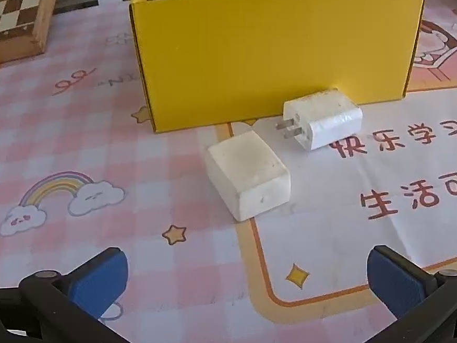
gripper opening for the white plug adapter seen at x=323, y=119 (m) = 0.06
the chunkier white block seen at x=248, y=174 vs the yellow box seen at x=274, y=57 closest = chunkier white block
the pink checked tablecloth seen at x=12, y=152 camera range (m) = 0.32
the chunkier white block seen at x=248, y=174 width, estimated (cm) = 5
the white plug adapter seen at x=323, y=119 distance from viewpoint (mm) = 296
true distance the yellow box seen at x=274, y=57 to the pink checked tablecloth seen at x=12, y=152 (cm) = 25
